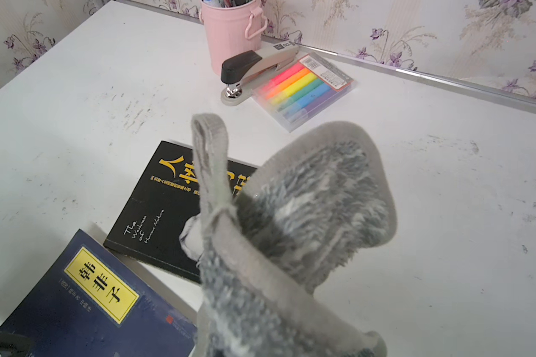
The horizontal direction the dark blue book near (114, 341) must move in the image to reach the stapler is right.
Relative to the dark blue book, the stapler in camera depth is farther.
